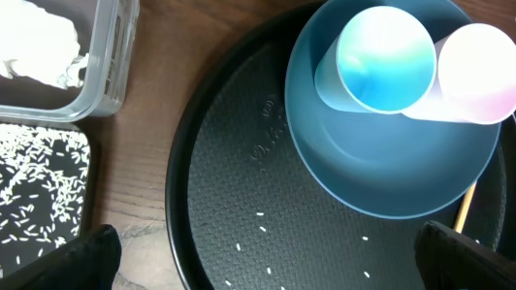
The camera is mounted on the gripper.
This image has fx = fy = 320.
Operator: Is the white tissue lost if only the right half of the frame is kept? Format: JSON
Robot: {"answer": "yes"}
Operator: If the white tissue and the light-blue cup traded places, would the white tissue end up to the right or left of the light-blue cup? Format: JSON
Robot: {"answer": "right"}
